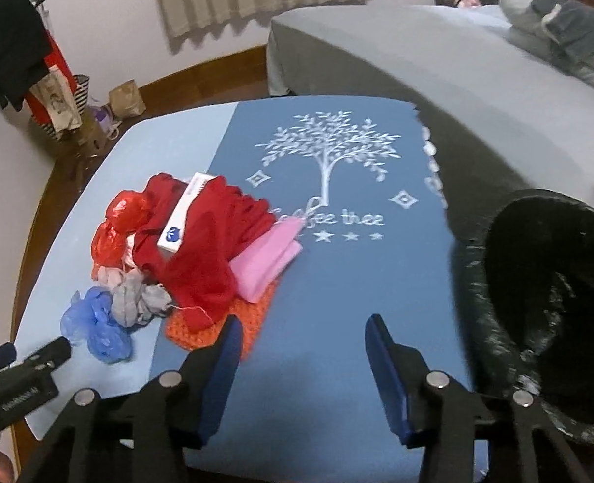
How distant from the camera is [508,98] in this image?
58.1 centimetres

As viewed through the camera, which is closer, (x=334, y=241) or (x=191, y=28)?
(x=334, y=241)

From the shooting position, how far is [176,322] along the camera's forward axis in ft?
0.867

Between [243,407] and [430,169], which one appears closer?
[243,407]

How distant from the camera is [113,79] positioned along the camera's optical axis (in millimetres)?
1636

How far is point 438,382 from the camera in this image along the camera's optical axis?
7.1 cm

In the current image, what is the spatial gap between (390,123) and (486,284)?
311 mm

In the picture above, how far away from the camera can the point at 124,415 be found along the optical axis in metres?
0.060

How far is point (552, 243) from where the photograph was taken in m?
0.321

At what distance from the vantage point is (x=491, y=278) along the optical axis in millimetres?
325

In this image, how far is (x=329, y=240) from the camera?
1.055 feet

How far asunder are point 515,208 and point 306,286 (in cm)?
28.0

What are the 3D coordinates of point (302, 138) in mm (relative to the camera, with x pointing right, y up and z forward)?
(8, 156, 440)

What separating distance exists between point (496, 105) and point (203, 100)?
1.779 metres

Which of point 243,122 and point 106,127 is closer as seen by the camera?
point 243,122

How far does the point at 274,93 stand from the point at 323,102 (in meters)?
1.292

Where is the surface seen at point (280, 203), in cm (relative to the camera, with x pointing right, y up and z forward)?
(-2.0, 4.6, 36.2)

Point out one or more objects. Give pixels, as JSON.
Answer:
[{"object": "black-lined bin", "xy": [568, 319]}]
